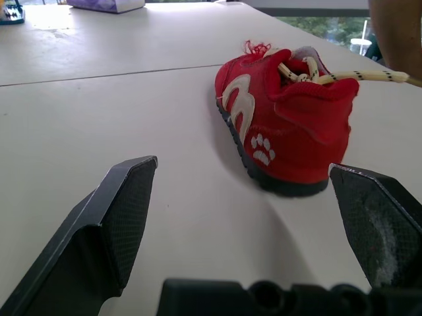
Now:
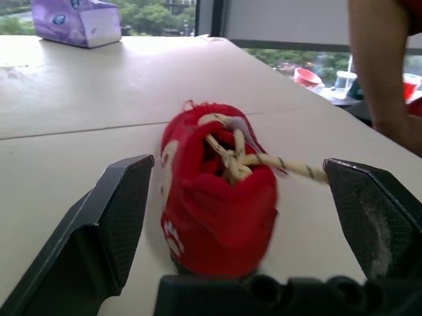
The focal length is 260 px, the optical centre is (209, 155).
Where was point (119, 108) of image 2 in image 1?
[160, 57]
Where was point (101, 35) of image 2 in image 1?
[128, 1]
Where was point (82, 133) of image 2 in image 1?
[134, 75]
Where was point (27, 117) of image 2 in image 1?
[83, 65]
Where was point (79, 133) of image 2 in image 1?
[131, 75]
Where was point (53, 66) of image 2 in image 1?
[89, 28]
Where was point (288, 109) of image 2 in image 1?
hidden
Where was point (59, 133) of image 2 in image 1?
[114, 75]
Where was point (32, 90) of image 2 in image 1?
[79, 46]
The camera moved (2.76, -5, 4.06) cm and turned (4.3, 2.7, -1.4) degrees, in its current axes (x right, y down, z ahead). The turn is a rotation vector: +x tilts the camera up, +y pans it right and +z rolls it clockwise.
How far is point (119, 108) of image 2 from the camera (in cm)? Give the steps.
Same point in image 1: (160, 57)
Lens distortion: small
Corrected for the turn = (160, 57) rotated by (-4.3, -2.7, 1.4) degrees = (151, 77)
Parallax in x = 151 − 119 = 32 px
Pixels from centre = 151 − 209 = -58 px
Depth = (focal length × move right − pixels from centre × move ahead) ÷ parallax = (260 × 2.76 − (-58) × 4.06) ÷ 32 = (717.6 − (-235.48)) ÷ 32 = 953.08 ÷ 32 = 29.8 cm
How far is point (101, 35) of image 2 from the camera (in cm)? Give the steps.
Same point in image 1: (128, 1)
Lens distortion: small
Corrected for the turn = (128, 1) rotated by (-4.3, -2.7, 1.4) degrees = (121, 22)
Parallax in x = 121 − 101 = 20 px
Pixels from centre = 121 − 209 = -88 px
Depth = (focal length × move right − pixels from centre × move ahead) ÷ parallax = (260 × 2.76 − (-88) × 4.06) ÷ 20 = (717.6 − (-357.28)) ÷ 20 = 1074.88 ÷ 20 = 53.7 cm
